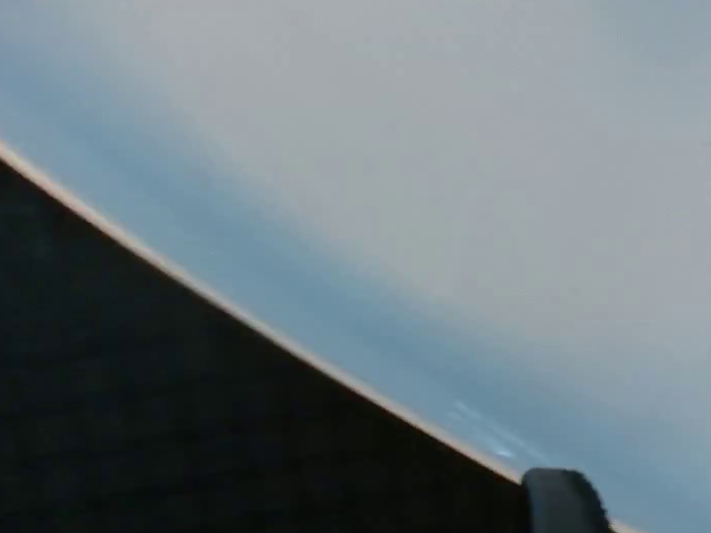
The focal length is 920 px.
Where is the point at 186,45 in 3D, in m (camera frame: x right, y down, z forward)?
(-0.032, -0.042, 0.177)

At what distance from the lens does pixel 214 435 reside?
0.600 ft

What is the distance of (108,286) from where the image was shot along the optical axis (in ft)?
0.576

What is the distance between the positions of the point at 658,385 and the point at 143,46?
0.131 meters

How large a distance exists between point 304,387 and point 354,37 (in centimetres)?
7.2

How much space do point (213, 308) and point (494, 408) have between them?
62 mm

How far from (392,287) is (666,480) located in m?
0.075

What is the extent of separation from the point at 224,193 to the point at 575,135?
7.7cm

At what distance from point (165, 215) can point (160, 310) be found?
2.0cm

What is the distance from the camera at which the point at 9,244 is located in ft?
0.559

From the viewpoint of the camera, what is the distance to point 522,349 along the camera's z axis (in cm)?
19.8

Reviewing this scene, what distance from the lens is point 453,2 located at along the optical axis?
0.192m

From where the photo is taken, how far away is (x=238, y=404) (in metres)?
0.184

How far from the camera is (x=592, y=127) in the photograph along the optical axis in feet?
0.662

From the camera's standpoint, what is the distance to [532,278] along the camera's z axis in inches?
7.83

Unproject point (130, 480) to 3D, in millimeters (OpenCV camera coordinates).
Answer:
(-44, 42, 179)

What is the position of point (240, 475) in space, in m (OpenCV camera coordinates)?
(-0.023, 0.042, 0.184)

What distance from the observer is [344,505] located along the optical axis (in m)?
0.190
